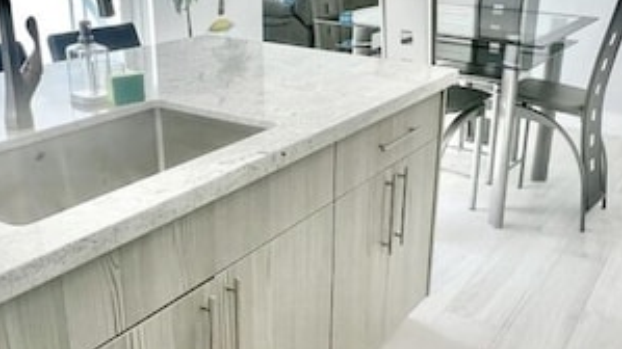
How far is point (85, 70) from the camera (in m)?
1.763
